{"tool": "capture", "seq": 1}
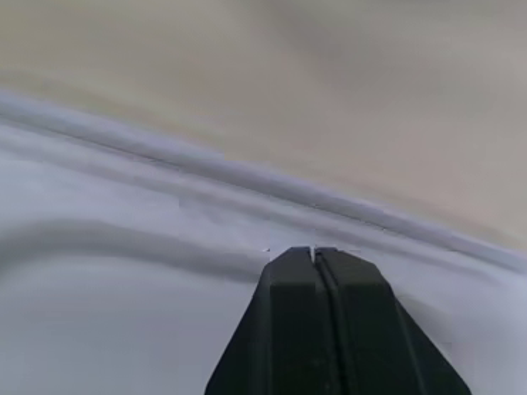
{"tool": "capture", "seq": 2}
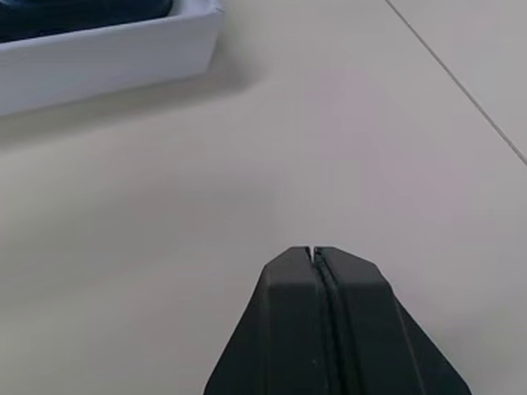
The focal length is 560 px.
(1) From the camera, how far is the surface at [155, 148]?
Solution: about 145 millimeters
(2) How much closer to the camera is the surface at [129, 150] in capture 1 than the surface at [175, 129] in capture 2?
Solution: 21 millimeters
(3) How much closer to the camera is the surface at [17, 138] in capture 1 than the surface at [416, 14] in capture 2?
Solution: 95 millimeters
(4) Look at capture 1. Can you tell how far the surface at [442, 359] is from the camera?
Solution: about 67 millimeters
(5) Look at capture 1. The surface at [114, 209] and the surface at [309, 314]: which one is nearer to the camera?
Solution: the surface at [309, 314]
